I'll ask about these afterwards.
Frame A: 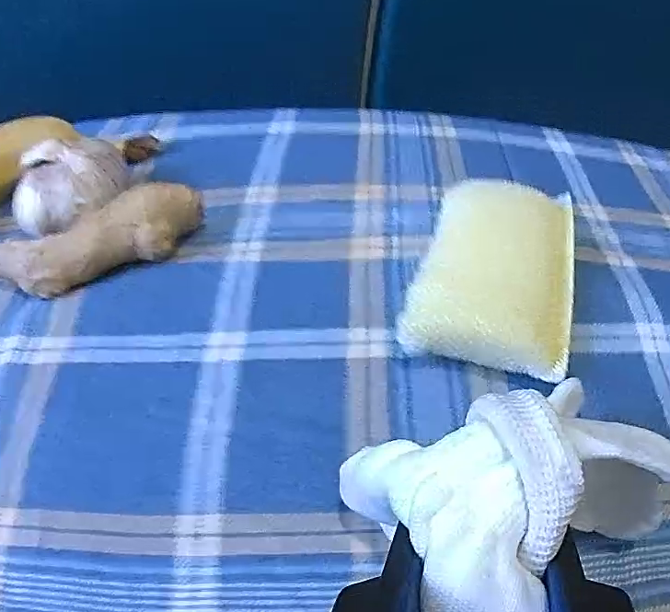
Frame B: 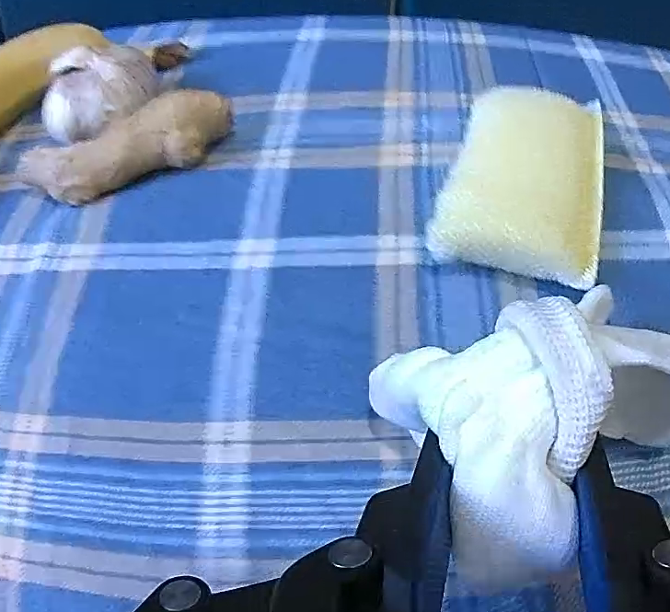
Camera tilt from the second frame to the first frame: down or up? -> up
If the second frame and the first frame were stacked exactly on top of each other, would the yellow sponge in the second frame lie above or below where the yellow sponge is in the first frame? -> above
